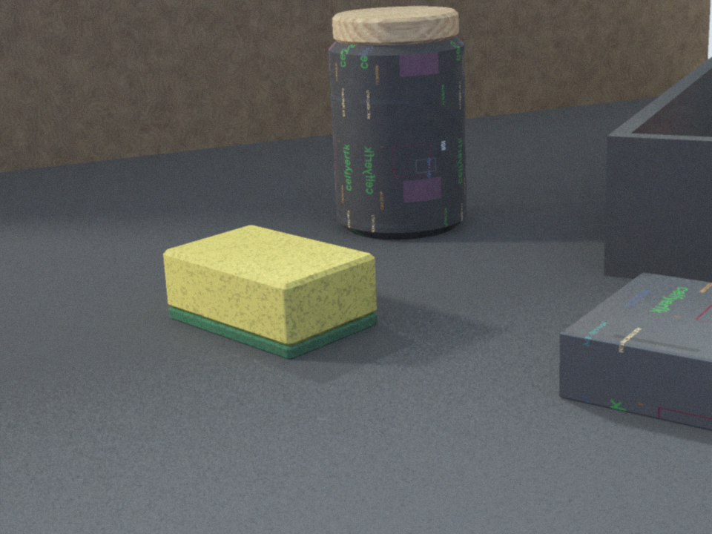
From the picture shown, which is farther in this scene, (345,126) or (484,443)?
(345,126)

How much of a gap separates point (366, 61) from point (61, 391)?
27.0cm

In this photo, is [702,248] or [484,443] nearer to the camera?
[484,443]

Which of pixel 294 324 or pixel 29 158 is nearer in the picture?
pixel 294 324

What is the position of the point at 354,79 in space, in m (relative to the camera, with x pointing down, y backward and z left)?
(-0.108, -0.668, 0.001)

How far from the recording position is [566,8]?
106.2 centimetres

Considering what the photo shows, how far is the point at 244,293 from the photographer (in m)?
0.53

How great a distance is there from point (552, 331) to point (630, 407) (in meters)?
0.09

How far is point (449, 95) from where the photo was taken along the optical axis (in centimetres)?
67.5

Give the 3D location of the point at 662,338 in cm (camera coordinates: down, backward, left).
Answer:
(2.8, -44.9, -11.9)

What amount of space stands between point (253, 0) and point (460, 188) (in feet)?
1.13

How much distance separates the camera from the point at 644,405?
1.469 ft

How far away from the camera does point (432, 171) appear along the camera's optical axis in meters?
0.68

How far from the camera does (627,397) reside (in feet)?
1.48

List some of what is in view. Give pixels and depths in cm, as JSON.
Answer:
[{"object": "jar", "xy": [398, 122], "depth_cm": 66.7}]

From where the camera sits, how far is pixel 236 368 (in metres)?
0.51

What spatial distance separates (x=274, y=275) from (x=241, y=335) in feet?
0.12

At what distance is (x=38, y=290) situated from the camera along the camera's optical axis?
24.86 inches
